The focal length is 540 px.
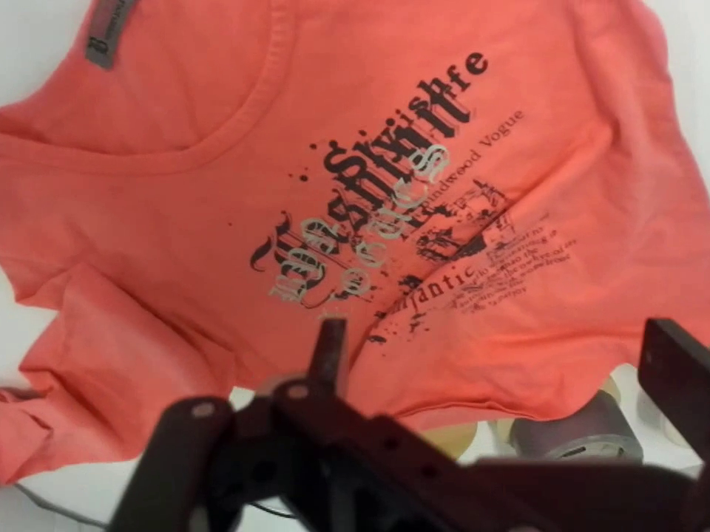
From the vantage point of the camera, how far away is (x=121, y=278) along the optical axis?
383 millimetres

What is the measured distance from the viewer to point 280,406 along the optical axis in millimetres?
111

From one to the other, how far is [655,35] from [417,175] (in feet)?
0.513

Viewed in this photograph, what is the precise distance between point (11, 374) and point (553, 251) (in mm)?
429

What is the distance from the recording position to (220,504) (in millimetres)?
110

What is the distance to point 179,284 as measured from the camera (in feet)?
1.266

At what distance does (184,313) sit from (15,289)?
0.356ft

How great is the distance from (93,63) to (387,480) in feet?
0.966

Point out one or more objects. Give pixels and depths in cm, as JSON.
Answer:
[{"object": "shirt", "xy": [132, 213], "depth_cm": 35.3}]

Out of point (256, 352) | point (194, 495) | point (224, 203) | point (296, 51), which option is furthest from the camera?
point (256, 352)

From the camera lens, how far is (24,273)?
1.223 feet

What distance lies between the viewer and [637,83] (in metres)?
0.313

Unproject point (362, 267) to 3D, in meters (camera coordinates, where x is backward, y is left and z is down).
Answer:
(-0.397, -0.006, 0.001)

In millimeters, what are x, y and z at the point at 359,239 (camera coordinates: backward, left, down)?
(-382, -3, -19)

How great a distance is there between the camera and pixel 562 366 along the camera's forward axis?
17.42 inches

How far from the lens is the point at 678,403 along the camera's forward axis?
0.134m

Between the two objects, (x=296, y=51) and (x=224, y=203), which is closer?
(x=296, y=51)

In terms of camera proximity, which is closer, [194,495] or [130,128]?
[194,495]
